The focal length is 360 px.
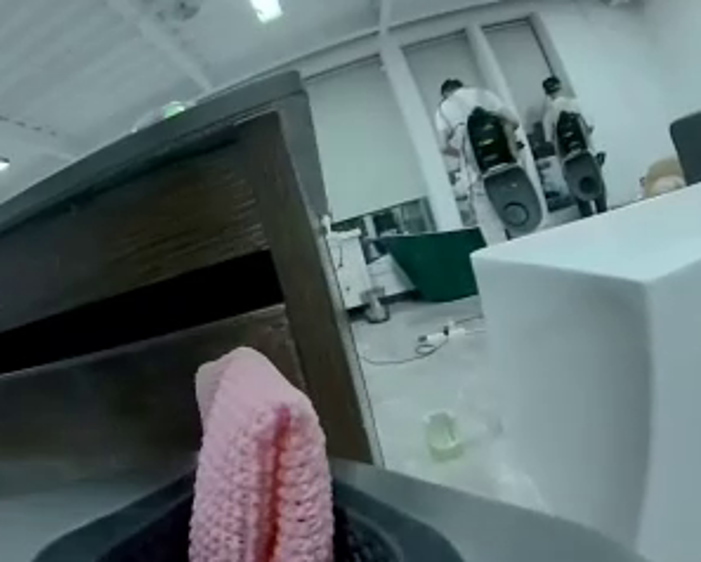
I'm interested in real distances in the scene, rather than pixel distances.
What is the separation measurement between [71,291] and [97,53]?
347.3 centimetres

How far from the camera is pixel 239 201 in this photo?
0.137 meters

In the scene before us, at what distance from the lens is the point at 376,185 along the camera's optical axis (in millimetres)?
3782

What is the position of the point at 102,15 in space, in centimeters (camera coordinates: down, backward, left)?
(-205.9, -187.9, 174.9)

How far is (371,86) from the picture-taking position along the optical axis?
12.133 ft

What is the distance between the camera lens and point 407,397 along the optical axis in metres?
1.561

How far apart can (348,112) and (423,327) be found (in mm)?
2479

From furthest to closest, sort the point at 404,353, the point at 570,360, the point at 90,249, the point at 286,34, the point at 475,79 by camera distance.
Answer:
the point at 475,79 → the point at 286,34 → the point at 404,353 → the point at 570,360 → the point at 90,249

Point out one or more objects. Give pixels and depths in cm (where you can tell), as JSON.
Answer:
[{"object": "knitted cloth", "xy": [260, 534]}, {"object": "brown cabinet doors", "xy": [88, 400], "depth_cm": 14.4}]

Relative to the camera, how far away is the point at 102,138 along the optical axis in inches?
132.85

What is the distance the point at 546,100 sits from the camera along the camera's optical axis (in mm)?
3372

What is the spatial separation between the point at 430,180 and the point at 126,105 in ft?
11.226

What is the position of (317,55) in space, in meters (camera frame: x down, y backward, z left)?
(-2.486, -3.571, 0.263)

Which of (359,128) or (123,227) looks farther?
(359,128)

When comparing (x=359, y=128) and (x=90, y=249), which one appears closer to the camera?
(x=90, y=249)

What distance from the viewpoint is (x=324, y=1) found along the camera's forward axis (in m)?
2.885

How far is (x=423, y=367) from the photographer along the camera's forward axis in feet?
6.098

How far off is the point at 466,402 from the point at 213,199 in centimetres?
143.6
